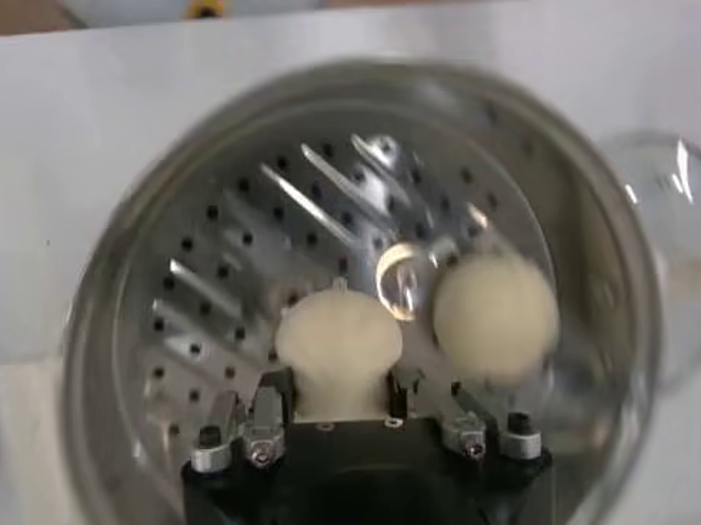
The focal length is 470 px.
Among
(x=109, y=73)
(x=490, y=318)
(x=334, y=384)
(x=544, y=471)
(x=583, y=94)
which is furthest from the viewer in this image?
(x=583, y=94)

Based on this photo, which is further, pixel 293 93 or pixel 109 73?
pixel 109 73

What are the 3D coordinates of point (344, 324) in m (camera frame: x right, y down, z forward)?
(-0.003, 0.030, 0.225)

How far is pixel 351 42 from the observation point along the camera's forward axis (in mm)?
417

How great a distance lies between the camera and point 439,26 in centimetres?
43.9

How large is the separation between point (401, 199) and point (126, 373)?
18.2 centimetres

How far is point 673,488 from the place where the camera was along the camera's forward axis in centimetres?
58.3

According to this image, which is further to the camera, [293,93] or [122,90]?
[122,90]

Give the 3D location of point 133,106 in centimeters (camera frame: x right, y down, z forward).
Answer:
(-17.5, -12.6, 37.0)

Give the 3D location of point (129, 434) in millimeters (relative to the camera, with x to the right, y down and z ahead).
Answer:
(-116, 90, 238)

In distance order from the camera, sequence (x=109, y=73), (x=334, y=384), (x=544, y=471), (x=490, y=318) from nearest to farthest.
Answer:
(x=544, y=471), (x=334, y=384), (x=490, y=318), (x=109, y=73)

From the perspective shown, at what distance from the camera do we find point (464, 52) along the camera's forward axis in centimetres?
45.0

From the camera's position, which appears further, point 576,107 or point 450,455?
point 576,107

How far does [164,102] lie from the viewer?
37.7cm

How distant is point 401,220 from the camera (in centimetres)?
28.5

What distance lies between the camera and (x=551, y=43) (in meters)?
0.475

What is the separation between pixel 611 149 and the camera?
0.511 meters

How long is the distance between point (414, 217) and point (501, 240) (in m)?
0.059

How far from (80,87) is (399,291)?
0.966 ft

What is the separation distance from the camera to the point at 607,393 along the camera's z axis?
276mm

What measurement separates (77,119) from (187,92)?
8.8 centimetres

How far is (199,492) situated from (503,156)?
0.243 metres

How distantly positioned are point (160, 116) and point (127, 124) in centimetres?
2.7
